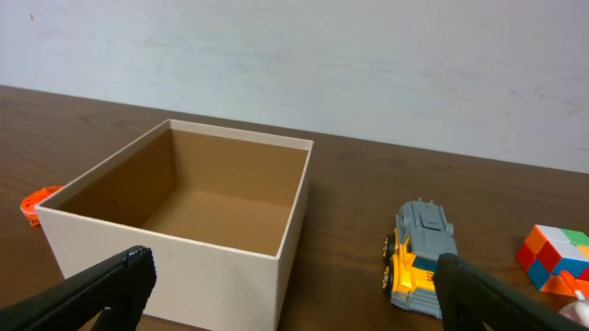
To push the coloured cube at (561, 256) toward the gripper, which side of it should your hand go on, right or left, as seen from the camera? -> right
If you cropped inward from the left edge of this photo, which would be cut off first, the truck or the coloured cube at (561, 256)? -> the truck
